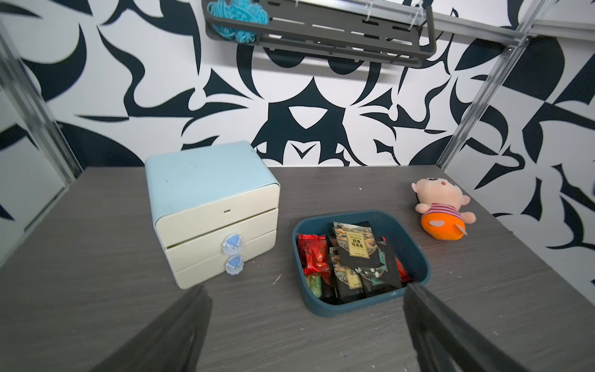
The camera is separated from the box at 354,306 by 306 millimetres.
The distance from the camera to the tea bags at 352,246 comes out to 378 millimetres.
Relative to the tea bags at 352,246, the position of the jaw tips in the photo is lower.
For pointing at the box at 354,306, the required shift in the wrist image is down.
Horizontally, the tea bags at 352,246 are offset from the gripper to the right.
